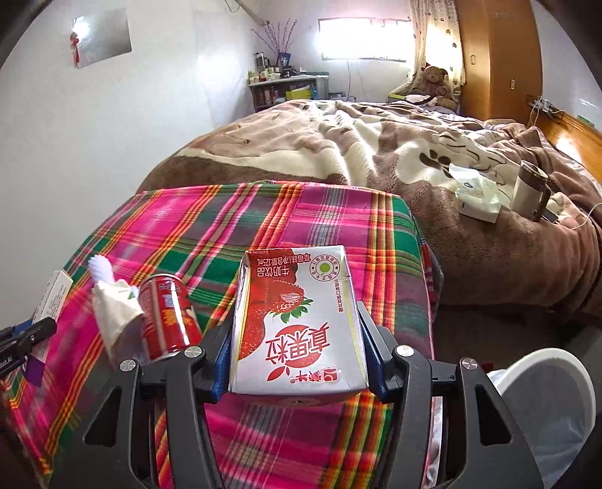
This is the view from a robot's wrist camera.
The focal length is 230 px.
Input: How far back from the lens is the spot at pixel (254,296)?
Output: 4 inches
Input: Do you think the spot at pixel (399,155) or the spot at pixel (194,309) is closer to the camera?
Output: the spot at pixel (194,309)
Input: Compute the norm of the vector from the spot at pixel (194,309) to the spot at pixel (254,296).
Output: 5 inches
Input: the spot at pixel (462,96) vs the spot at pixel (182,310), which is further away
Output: the spot at pixel (462,96)
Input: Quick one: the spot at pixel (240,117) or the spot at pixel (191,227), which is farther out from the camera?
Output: the spot at pixel (240,117)
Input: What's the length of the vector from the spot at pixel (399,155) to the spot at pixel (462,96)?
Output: 83 inches
